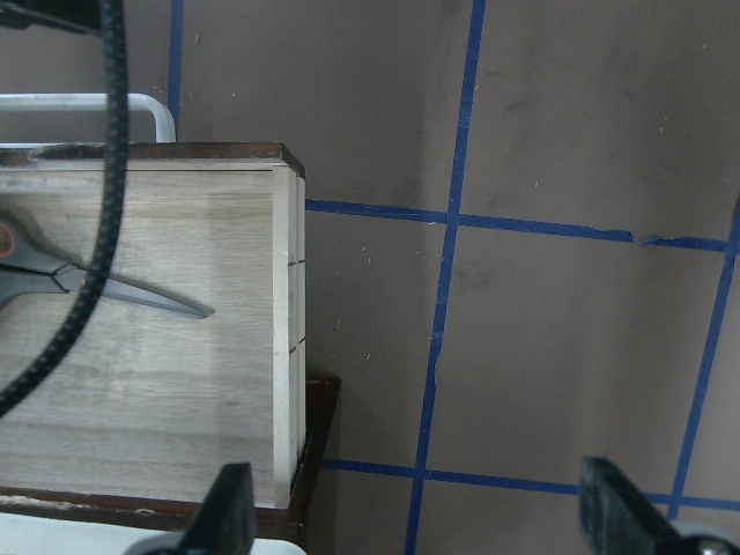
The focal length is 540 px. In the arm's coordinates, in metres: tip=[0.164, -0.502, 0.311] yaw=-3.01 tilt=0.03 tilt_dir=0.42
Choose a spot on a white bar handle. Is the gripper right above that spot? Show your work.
White bar handle: at (75, 101)
Spot straight below the gripper: (400, 303)
Error right in the image ≈ -0.193 m
Error up in the image ≈ 0.149 m
Image right, in the arm's axes = (cos(yaw), sin(yaw)) = (cos(-3.01), sin(-3.01)) = (-0.991, -0.131)
Image up, in the arm's axes = (-sin(yaw), cos(yaw)) = (0.131, -0.991)
Move = error right * image right + error up * image up = -0.193 * (-0.991, -0.131) + 0.149 * (0.131, -0.991) = (0.211, -0.122) m
Goal = tip + move = (0.164, -0.502) + (0.211, -0.122) = (0.375, -0.624) m
Length of the move = sqrt(0.211^2 + (-0.122)^2) = 0.244 m
Lined up (within 0.02 m)? 0.244 >= 0.02, so no
